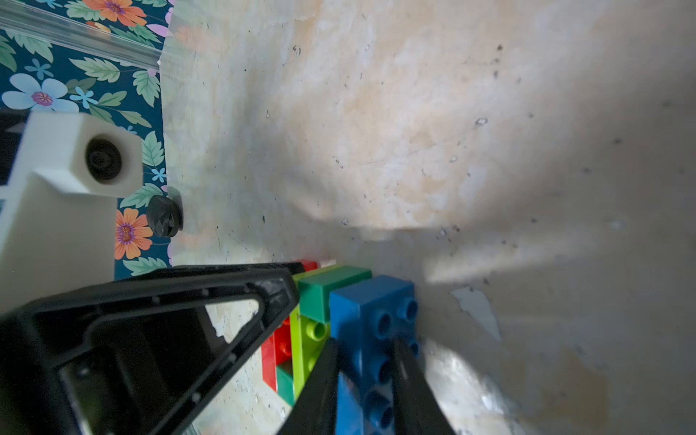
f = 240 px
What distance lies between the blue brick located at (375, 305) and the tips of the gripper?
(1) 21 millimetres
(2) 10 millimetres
(1)
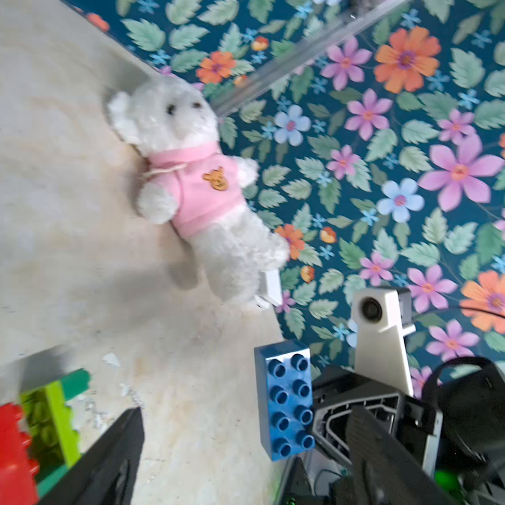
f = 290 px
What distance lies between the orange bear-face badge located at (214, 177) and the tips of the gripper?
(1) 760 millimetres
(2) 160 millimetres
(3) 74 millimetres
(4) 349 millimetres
(4)
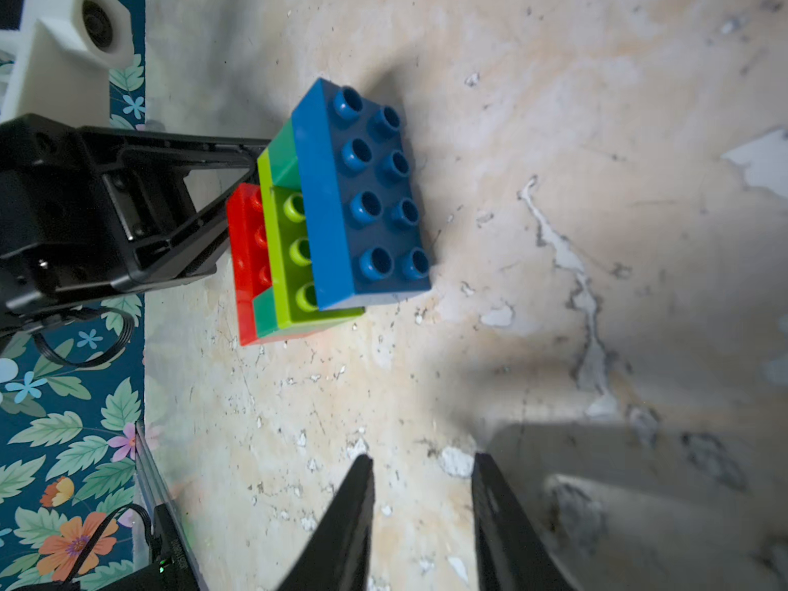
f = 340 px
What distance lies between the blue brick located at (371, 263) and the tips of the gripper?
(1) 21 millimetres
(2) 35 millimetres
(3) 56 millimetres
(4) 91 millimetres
(3)
